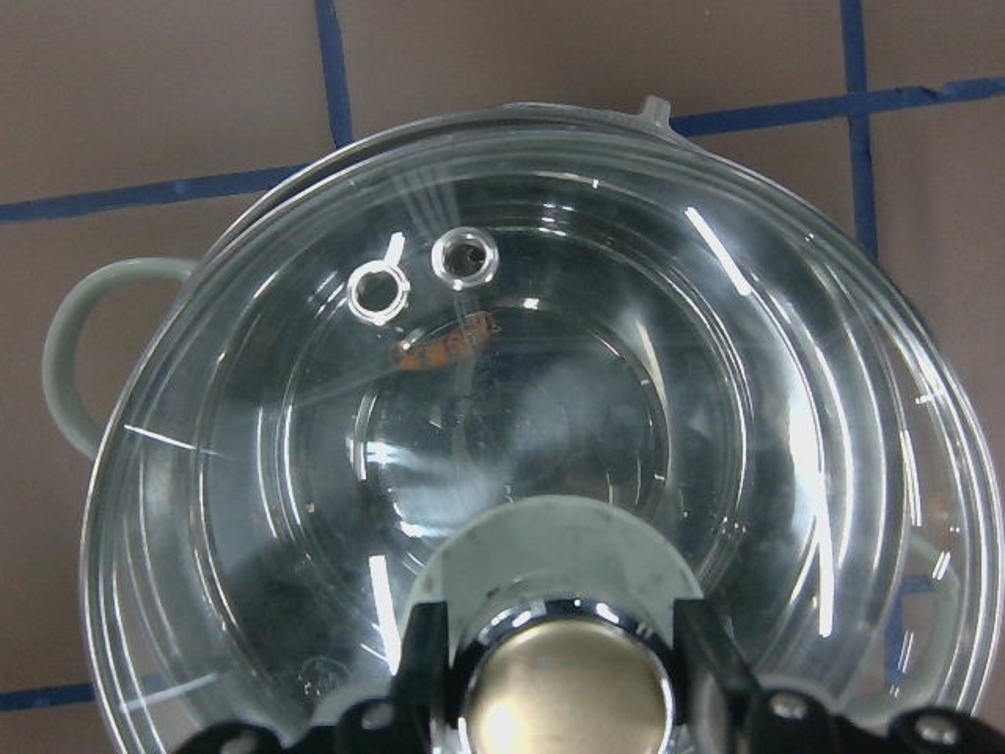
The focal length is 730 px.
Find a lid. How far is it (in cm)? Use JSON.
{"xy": [497, 247], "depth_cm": 22.3}
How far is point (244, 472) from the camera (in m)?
0.23
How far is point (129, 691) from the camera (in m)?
0.20
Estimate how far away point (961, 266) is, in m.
0.35
